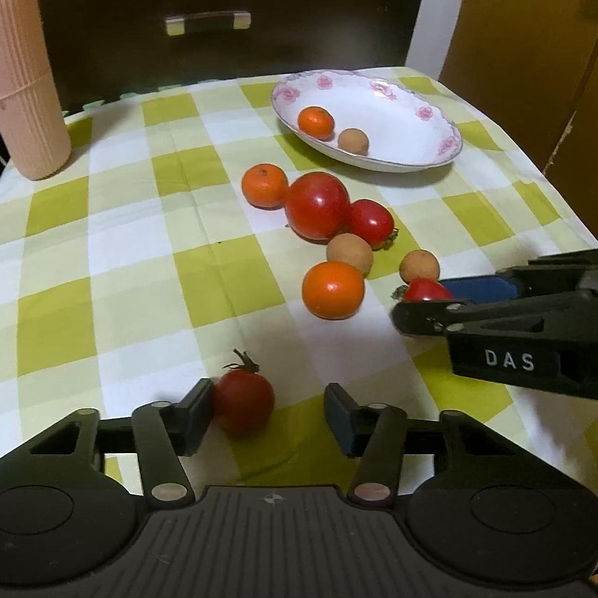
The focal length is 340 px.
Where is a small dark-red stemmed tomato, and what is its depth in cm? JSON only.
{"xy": [244, 407], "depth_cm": 14.4}
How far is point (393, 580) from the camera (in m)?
0.04
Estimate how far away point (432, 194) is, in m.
0.26
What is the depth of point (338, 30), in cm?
31.0
